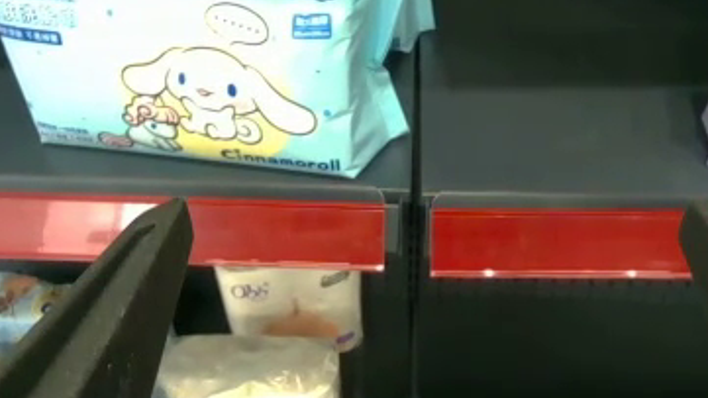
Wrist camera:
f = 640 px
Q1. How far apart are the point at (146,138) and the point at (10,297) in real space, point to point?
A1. about 46.7 cm

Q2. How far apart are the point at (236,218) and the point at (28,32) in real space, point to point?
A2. about 14.6 cm

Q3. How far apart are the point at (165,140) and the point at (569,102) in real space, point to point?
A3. about 26.2 cm

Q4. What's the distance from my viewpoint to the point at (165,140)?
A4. about 37.7 cm

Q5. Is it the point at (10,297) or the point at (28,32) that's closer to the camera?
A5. the point at (28,32)

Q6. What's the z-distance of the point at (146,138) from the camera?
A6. about 38.0 cm

